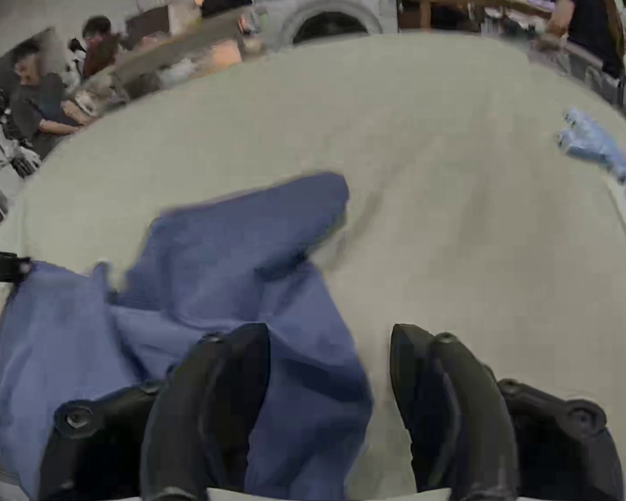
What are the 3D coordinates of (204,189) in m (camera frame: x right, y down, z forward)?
(-0.096, -0.051, 0.204)

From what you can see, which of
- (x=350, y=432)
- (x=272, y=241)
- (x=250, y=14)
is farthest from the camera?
(x=250, y=14)

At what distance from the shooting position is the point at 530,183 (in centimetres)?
13.4

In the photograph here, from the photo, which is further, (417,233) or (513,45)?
(513,45)

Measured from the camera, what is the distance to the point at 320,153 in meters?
0.196

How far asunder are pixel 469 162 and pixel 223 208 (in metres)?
0.190

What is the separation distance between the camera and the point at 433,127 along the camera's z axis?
0.187m

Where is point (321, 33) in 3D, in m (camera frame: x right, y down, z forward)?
(0.021, -0.901, 0.783)

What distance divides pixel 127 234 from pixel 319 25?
107.6cm

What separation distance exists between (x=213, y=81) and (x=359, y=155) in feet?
1.442

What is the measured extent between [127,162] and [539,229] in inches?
18.43

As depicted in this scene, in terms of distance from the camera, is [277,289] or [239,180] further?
[239,180]

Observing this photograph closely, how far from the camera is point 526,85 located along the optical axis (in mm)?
205

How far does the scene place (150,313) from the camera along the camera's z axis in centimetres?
18.7

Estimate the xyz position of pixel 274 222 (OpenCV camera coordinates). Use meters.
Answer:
(-0.025, -0.017, 0.159)

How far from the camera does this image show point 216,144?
0.797 ft

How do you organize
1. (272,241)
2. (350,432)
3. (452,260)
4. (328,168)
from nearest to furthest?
(350,432)
(452,260)
(272,241)
(328,168)

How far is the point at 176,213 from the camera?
0.620ft

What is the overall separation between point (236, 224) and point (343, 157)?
0.315 feet

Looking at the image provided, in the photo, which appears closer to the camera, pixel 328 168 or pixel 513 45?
pixel 328 168

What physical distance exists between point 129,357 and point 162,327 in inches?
1.74

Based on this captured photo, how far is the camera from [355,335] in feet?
0.384

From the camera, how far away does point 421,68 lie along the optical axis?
0.263 m
